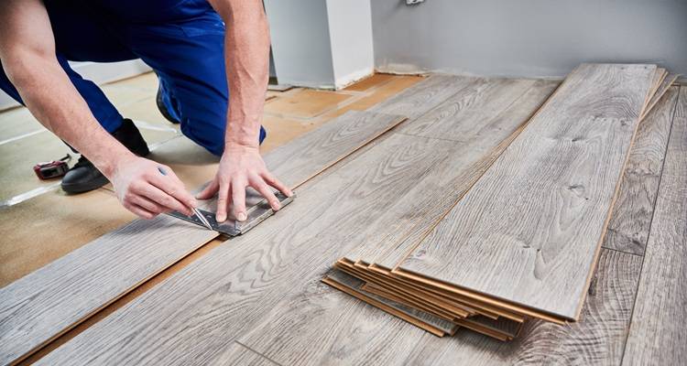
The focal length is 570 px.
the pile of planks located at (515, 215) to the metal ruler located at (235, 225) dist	0.58 meters
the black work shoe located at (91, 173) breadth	0.10 meters
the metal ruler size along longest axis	0.28 meters
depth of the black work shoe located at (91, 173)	1.58 meters
